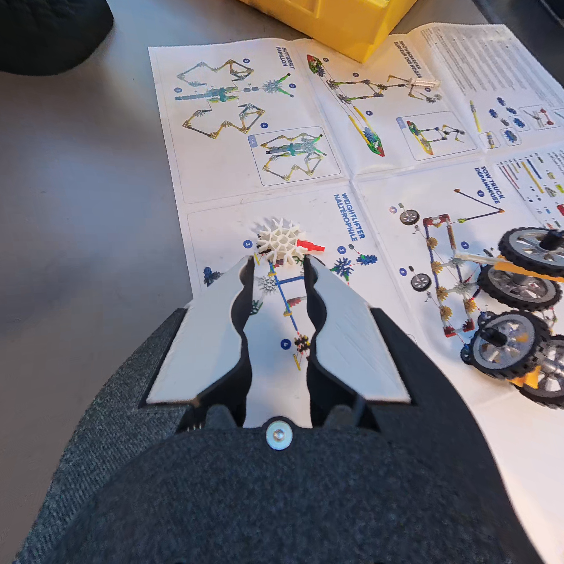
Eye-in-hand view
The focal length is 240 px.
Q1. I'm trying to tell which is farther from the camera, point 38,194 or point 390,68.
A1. Point 390,68 lies farther out.

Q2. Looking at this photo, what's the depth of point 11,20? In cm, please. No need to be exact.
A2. Maybe 20 cm.

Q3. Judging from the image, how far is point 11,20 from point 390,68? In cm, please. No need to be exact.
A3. About 35 cm.

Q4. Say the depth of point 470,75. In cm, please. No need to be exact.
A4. Its depth is about 26 cm.

